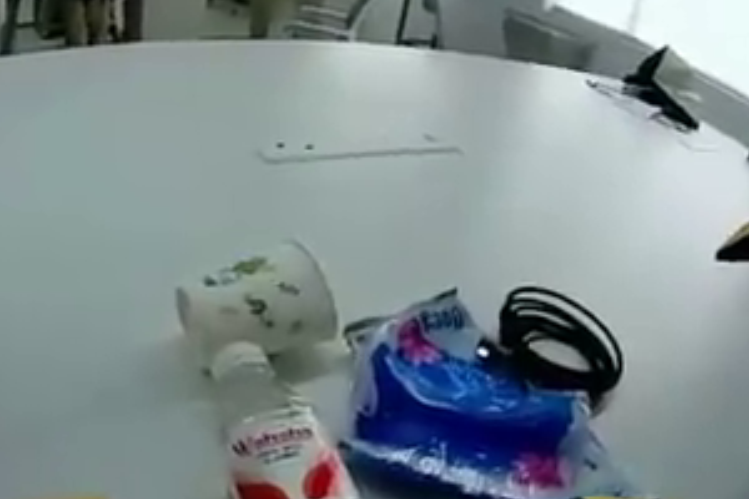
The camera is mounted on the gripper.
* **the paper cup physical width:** 6 cm.
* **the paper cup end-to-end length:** 9 cm.
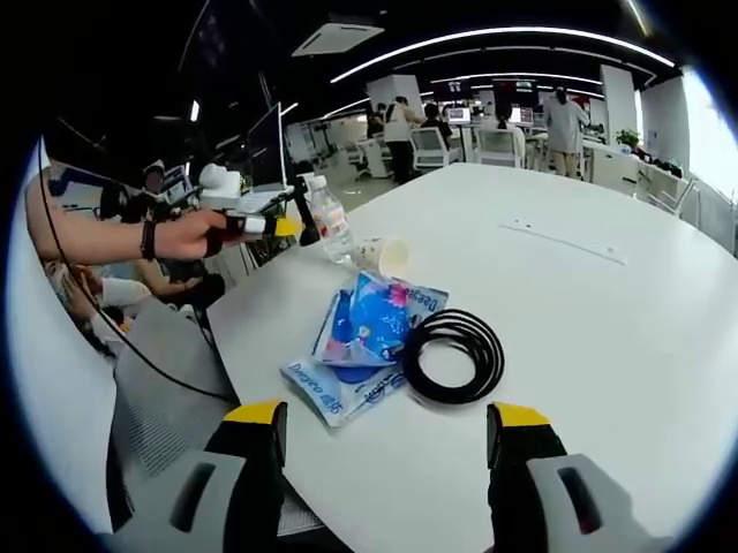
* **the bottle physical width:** 5 cm.
